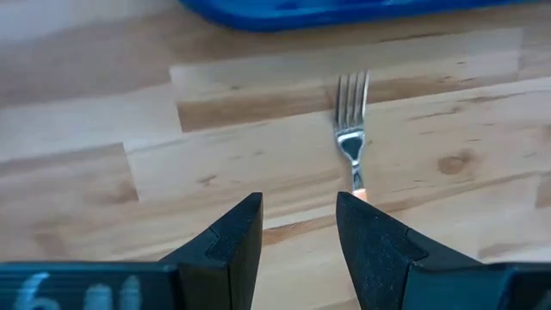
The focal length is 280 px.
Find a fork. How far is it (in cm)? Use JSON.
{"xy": [353, 82], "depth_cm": 21.0}
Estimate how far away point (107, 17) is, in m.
0.169
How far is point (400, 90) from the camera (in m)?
0.220
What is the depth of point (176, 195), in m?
0.209
